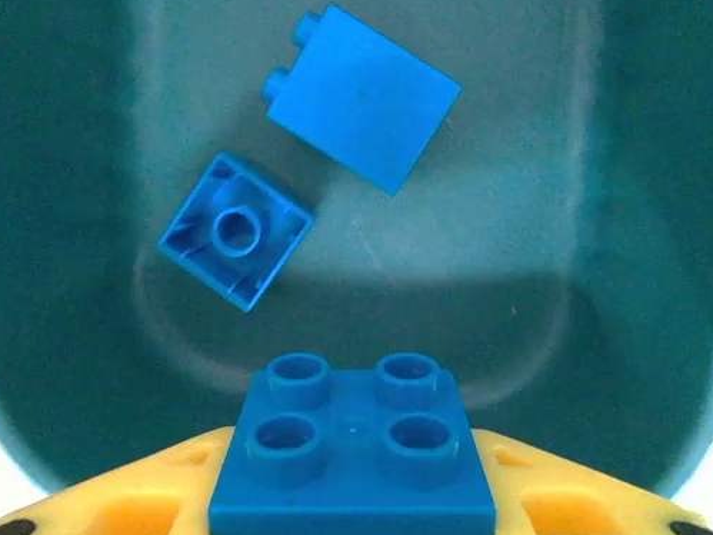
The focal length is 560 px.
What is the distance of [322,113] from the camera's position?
139 mm

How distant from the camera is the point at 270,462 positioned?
6.4cm

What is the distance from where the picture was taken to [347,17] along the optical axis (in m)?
0.13

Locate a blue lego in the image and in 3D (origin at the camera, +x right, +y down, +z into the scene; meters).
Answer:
[353,464], at (0.000, 0.023, 0.066)

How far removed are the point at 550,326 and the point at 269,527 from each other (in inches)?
5.36

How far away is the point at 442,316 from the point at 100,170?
0.11 m

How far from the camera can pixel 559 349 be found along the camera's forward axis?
17.2 centimetres

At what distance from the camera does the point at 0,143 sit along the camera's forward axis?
0.12 metres

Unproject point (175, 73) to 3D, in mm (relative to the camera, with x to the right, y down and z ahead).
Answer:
(-55, -58, 166)

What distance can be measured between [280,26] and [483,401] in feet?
0.43

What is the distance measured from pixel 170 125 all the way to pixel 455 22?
0.298 ft

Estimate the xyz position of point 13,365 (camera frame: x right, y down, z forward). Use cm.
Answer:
(-7.8, 2.2, 12.6)

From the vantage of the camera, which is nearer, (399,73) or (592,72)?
(399,73)

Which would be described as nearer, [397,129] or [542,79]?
[397,129]

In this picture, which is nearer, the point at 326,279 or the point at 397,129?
the point at 397,129

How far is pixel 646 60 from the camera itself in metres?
0.14

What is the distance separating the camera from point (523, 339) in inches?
7.01

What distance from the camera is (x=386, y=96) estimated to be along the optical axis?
13.7 centimetres
